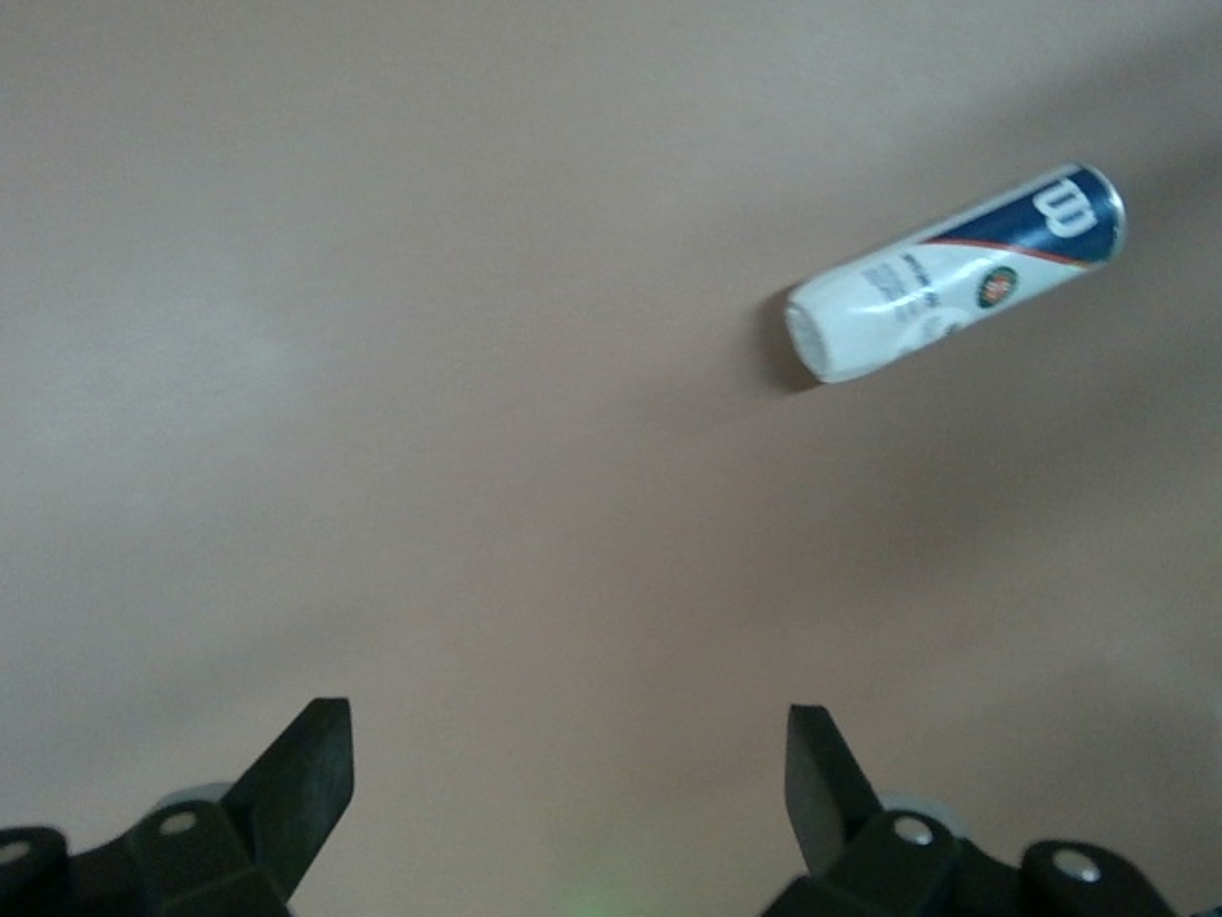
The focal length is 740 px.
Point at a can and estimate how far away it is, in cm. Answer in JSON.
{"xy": [953, 277], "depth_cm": 47.4}
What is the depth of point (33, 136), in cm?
44.8
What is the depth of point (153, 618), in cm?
53.2
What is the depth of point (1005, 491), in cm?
59.9
